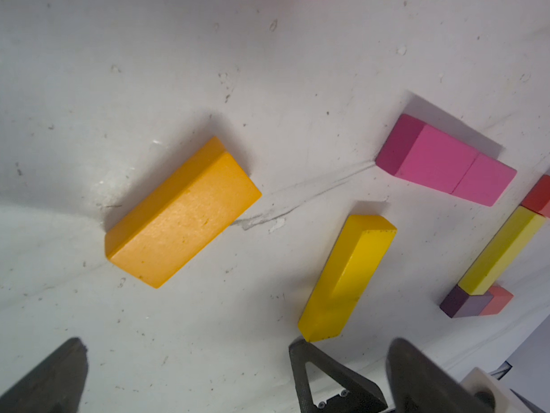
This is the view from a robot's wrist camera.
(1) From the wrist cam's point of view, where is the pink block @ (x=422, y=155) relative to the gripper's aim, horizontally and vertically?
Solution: 9.4 centimetres right, then 3.0 centimetres up.
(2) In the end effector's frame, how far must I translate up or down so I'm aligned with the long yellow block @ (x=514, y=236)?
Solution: 7.2 centimetres down.
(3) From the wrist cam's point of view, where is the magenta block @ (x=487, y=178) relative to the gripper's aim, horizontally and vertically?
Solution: 15.7 centimetres right, then 0.5 centimetres up.
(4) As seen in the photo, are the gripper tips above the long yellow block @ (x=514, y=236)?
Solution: No.
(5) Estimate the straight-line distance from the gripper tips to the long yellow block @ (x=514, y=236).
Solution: ~30.0 centimetres.
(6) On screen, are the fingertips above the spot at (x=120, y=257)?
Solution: No.
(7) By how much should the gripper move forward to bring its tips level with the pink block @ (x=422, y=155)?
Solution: ~8.2 centimetres.
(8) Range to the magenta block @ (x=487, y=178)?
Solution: ~19.2 centimetres.
